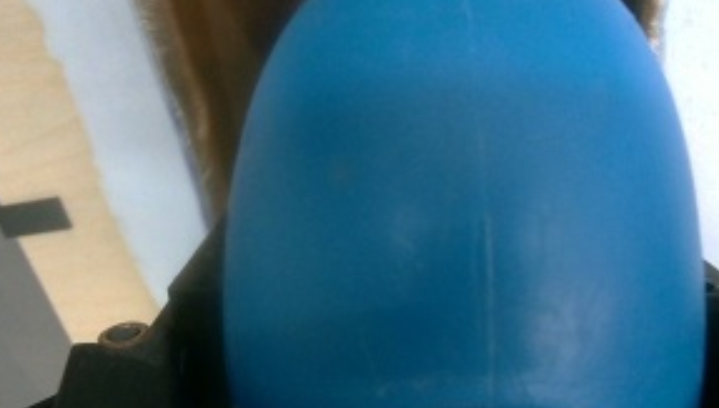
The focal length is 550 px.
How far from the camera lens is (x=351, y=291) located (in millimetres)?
65

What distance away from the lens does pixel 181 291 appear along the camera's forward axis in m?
0.08

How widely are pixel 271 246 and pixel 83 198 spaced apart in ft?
0.99

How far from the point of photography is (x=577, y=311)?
6.3 cm

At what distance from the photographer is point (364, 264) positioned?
0.07 m

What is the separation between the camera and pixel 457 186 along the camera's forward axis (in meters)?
0.07

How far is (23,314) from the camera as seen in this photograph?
116.4 centimetres

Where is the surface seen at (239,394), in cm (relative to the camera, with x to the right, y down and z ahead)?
(-1.6, 2.5, 7.2)

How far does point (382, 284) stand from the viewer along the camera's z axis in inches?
2.53

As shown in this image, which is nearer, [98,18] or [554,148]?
[554,148]

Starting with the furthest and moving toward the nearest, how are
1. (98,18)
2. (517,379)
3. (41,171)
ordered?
(41,171), (98,18), (517,379)

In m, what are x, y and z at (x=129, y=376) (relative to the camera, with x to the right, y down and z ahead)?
(-0.028, 0.021, 0.067)

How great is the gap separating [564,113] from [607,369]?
0.03 m

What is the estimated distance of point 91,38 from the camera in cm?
27.7

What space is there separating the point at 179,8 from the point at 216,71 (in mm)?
19

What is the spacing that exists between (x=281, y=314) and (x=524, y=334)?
0.03 meters

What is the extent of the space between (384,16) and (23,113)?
0.30 m

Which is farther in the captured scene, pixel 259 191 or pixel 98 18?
pixel 98 18

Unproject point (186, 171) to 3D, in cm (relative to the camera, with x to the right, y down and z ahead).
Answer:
(-9.5, -1.8, 30.4)

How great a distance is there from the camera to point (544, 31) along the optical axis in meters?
0.07

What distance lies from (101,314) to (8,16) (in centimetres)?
18.7

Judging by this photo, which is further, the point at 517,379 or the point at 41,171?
the point at 41,171

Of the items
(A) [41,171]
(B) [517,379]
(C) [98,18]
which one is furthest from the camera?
(A) [41,171]
